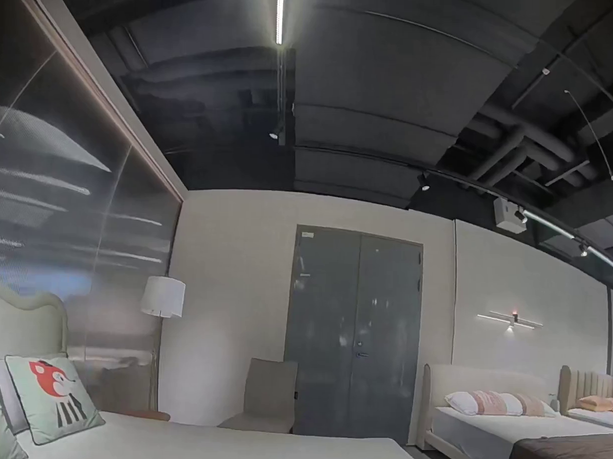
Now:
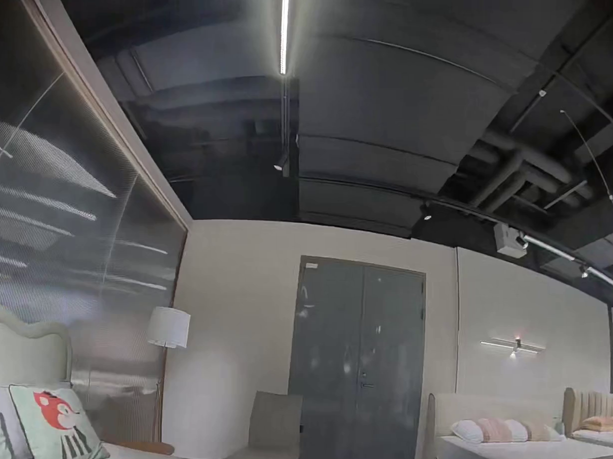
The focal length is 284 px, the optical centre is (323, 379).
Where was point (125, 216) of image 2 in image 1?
[118, 188]
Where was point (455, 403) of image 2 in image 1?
[451, 375]
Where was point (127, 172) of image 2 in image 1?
[121, 144]
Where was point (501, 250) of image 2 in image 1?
[500, 224]
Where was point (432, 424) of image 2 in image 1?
[427, 395]
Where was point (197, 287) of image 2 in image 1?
[192, 257]
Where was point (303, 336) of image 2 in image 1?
[299, 305]
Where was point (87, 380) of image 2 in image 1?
[83, 356]
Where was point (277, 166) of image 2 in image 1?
[273, 134]
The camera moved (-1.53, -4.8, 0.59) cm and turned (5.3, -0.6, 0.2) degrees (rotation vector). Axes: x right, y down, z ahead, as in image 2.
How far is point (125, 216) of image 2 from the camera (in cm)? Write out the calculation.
Match in image 1: (118, 188)
Lens distortion: too large to triangulate
Depth by eye: about 165.3 cm
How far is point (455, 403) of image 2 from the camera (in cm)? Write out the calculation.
Match in image 1: (451, 375)
Lens distortion: too large to triangulate
Depth by eye: about 284.2 cm
